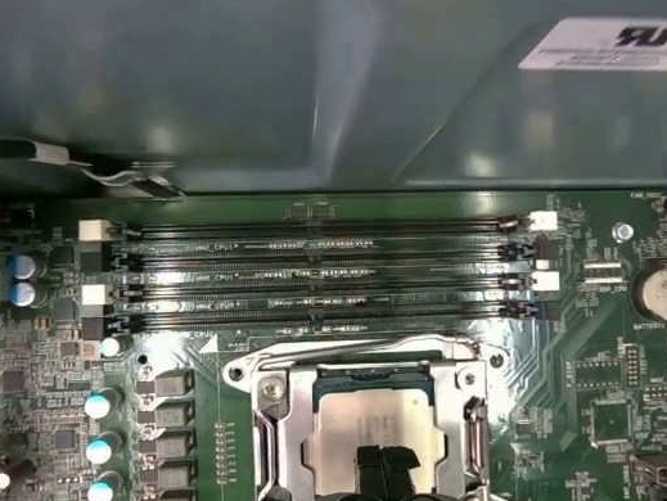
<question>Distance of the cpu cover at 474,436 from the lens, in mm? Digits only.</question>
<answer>176</answer>
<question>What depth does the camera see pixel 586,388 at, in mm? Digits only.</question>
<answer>187</answer>
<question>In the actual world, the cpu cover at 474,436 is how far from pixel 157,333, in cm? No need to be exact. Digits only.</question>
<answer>12</answer>
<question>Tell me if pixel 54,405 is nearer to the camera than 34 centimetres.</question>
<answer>yes</answer>
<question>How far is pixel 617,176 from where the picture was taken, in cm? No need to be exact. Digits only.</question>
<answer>18</answer>
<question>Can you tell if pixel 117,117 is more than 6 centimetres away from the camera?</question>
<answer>yes</answer>
